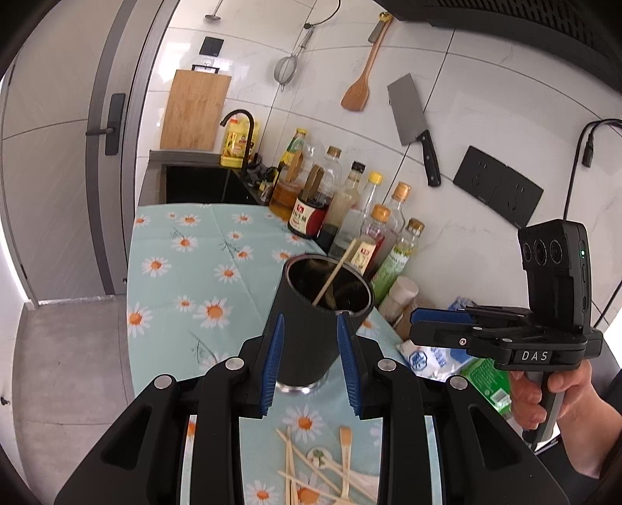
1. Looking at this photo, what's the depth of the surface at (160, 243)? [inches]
17.4
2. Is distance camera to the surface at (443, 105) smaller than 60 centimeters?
Yes.
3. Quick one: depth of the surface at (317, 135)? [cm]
72.9
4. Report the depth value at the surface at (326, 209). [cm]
61.6
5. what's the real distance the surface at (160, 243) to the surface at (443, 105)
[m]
0.682
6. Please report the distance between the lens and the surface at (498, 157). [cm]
31.3
